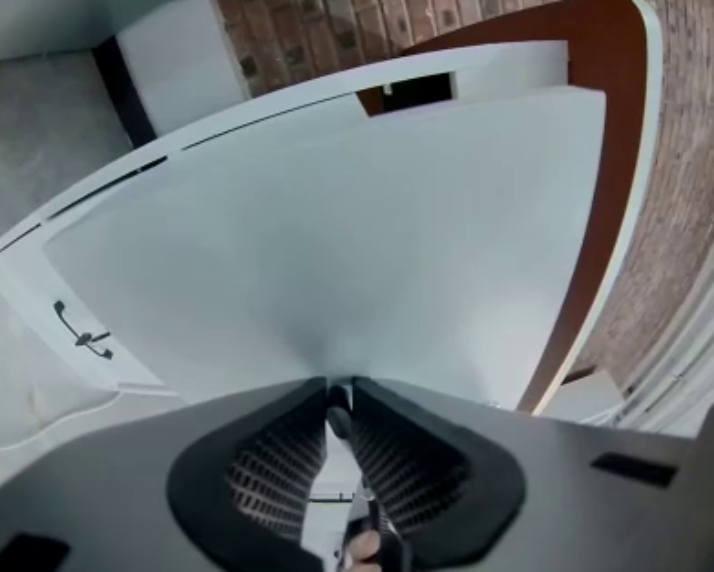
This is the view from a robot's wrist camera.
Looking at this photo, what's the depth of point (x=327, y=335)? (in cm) Around 10.1 centimeters.
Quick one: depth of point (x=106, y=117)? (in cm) Around 44.5 centimeters.
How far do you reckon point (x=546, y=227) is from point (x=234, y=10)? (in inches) Around 29.5 inches.
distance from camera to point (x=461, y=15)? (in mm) Around 432 millimeters.
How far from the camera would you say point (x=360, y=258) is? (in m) Around 0.082 meters.
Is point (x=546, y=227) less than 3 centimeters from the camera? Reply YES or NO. NO.
